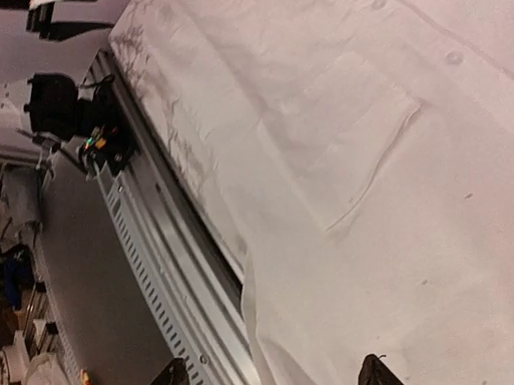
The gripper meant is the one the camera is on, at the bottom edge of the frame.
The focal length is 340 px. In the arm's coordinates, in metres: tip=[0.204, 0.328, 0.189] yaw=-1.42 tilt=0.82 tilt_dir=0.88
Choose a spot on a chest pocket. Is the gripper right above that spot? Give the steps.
Chest pocket: pixel (349, 148)
Spot straight below the gripper: (405, 296)
Offset right in the image ≈ -0.035 m
Offset up in the image ≈ 0.110 m
Image right, in the arm's axes = (cos(yaw), sin(yaw)) = (cos(-1.42), sin(-1.42)) = (0.150, -0.989)
Image up, in the arm's axes = (-sin(yaw), cos(yaw)) = (0.989, 0.150)
Move = offset right * image right + offset up * image up = -0.035 * (0.150, -0.989) + 0.110 * (0.989, 0.150) = (0.104, 0.051) m
New position = tip + move = (0.204, 0.328) + (0.104, 0.051) = (0.308, 0.379) m
Distance to move = sqrt(0.104^2 + 0.051^2) = 0.116 m
Lined up (within 0.02 m)? 0.116 >= 0.02, so no
